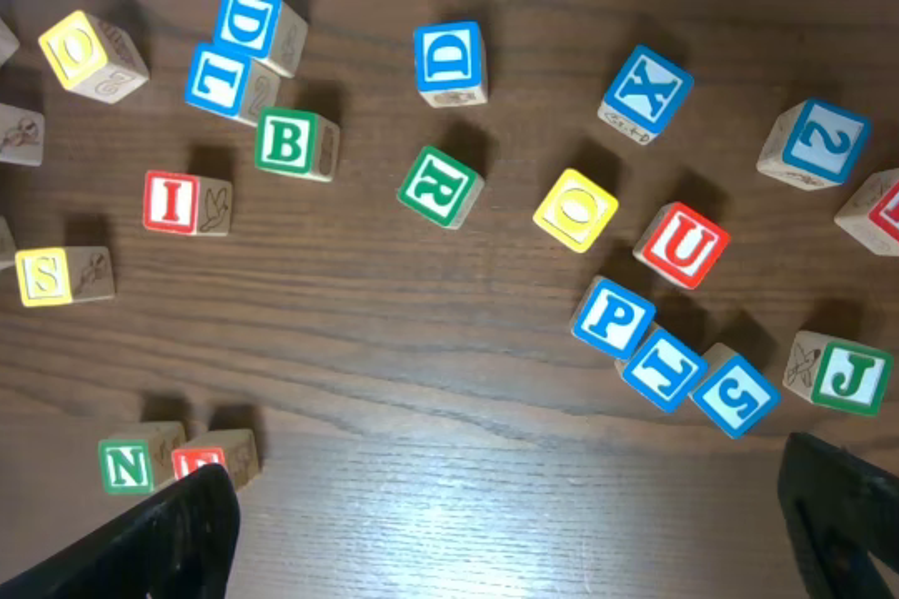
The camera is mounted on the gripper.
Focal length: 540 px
jaw alignment to the green cube at pixel (440, 190)	1 inch to the left; 0 inches up
pre-approach gripper alignment for the blue block at pixel (651, 85)	3 inches to the right; 2 inches up
jaw tips to the blue block at pixel (651, 85) forward along the gripper's axis	7 inches
EE-frame delta to the yellow block at pixel (578, 208)	2 inches to the right; 0 inches up; 7 inches forward
the green cube at pixel (440, 190) distance along gripper axis	7 inches
